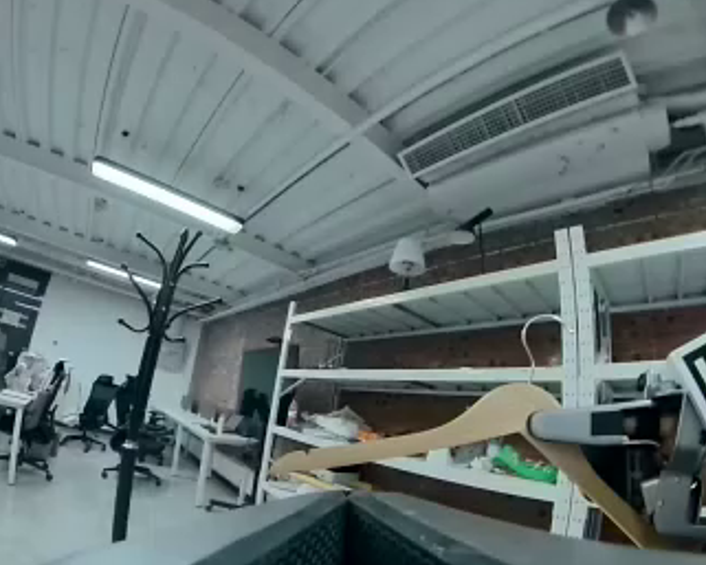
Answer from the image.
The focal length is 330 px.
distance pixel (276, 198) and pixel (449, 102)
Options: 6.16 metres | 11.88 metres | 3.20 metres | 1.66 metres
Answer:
1.66 metres
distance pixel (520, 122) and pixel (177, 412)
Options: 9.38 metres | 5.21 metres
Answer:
5.21 metres
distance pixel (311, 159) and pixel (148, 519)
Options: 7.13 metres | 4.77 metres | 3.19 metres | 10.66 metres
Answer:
3.19 metres
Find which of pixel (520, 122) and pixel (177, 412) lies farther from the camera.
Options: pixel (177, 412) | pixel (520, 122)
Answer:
pixel (177, 412)
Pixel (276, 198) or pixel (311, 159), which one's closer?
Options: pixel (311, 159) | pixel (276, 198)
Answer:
pixel (311, 159)
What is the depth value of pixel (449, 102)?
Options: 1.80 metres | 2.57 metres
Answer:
1.80 metres
